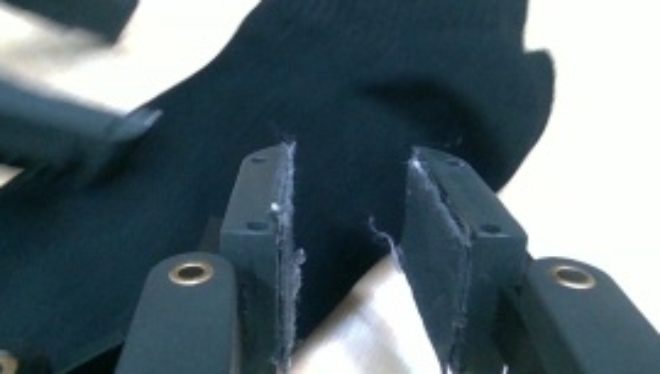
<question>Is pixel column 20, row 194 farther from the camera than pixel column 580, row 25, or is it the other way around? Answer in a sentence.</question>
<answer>Depth comparison of pixel column 20, row 194 and pixel column 580, row 25: the farther is pixel column 580, row 25.</answer>
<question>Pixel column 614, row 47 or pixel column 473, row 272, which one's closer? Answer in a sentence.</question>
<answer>When pixel column 473, row 272 and pixel column 614, row 47 are compared by distance to the camera, the closer is pixel column 473, row 272.</answer>
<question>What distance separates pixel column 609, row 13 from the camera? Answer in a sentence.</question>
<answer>Pixel column 609, row 13 has a depth from the camera of 17.7 centimeters.</answer>
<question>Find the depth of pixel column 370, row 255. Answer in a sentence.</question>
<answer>From the look of it, pixel column 370, row 255 is 11.8 centimeters from the camera.</answer>
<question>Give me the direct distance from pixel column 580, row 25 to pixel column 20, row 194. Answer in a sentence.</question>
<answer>The distance separating pixel column 580, row 25 and pixel column 20, row 194 is roughly 17.3 centimeters.</answer>
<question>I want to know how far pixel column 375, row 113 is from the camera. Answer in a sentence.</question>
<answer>The camera sees pixel column 375, row 113 at a depth of 14.6 centimeters.</answer>
